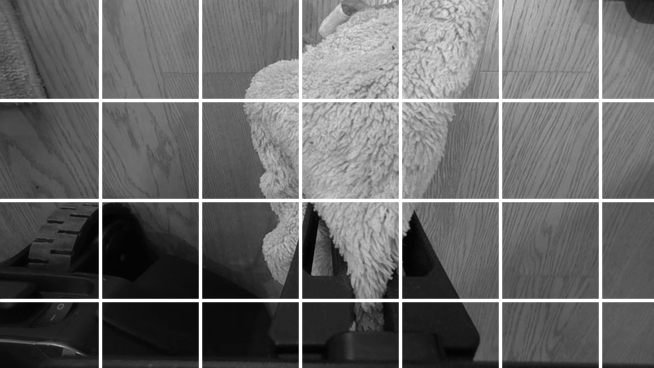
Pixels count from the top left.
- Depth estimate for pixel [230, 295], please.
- 51.6cm
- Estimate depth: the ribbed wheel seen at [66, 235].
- 38.8cm
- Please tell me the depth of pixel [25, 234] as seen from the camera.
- 52.4cm
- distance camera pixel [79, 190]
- 48.3cm
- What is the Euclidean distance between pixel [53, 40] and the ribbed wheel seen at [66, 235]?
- 23.3cm
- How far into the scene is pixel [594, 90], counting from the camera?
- 39.4cm
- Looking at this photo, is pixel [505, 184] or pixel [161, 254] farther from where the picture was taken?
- pixel [161, 254]
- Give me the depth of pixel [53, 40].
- 39.0cm
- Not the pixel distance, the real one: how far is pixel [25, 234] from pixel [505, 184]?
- 74.1cm
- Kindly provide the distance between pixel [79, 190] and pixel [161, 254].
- 15.2cm
